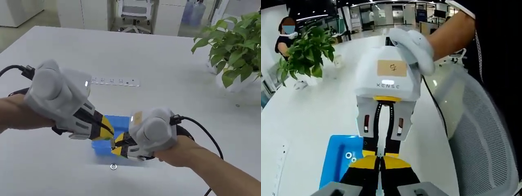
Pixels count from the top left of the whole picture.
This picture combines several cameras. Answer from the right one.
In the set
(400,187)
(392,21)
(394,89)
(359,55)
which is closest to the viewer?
(400,187)

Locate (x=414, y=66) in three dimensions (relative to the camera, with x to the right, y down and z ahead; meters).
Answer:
(0.024, -0.032, 0.113)

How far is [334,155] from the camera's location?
0.827 feet

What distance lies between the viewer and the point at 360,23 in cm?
478.3

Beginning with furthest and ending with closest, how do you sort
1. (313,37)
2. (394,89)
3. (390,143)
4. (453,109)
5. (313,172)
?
(313,37) → (453,109) → (313,172) → (390,143) → (394,89)

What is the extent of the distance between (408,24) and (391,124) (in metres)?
6.183

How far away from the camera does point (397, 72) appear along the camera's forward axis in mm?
97

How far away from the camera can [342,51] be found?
1.036 m

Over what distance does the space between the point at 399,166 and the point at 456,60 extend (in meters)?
2.530

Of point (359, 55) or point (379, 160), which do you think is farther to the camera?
point (359, 55)

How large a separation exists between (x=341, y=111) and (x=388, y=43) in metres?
0.355

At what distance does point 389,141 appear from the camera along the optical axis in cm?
16.0

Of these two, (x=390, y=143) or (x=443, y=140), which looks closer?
(x=390, y=143)

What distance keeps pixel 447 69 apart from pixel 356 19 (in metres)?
5.055

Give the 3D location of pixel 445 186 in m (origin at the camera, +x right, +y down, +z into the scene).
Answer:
(0.147, 0.216, 0.195)

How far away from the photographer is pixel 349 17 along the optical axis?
435.3 cm

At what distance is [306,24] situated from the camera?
3.716 meters

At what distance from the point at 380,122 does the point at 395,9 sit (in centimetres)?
613.1

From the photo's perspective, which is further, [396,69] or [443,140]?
[443,140]

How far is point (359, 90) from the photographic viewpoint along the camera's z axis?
0.102 metres

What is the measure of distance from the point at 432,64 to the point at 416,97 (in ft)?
0.125

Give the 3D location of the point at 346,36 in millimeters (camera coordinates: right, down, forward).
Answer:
(-727, -1072, 1603)

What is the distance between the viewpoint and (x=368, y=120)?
0.522 ft
